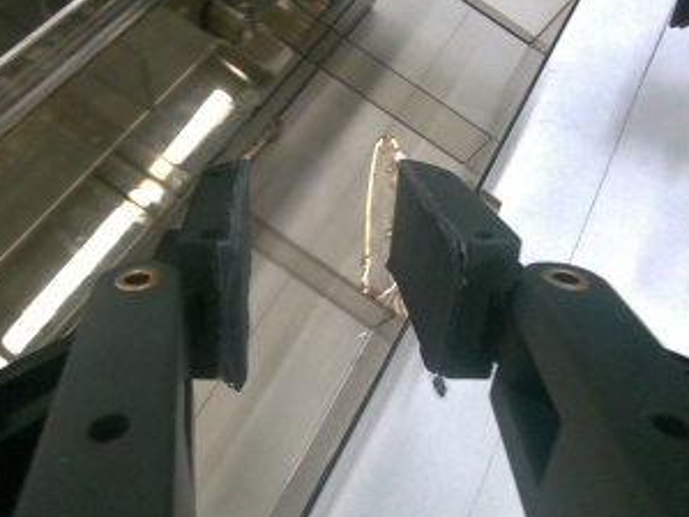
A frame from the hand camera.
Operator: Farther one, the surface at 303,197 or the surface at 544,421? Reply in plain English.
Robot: Ranking the surface at 303,197 and the surface at 544,421 by depth, the farther comes out as the surface at 303,197.
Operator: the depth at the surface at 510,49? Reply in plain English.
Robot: The distance from the camera to the surface at 510,49 is 25.7cm.
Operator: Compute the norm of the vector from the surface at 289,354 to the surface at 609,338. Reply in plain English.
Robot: The distance from the surface at 289,354 to the surface at 609,338 is 11.9cm.
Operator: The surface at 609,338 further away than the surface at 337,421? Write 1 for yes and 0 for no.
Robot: 0
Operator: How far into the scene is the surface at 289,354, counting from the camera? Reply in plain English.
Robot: The depth of the surface at 289,354 is 17.4cm.
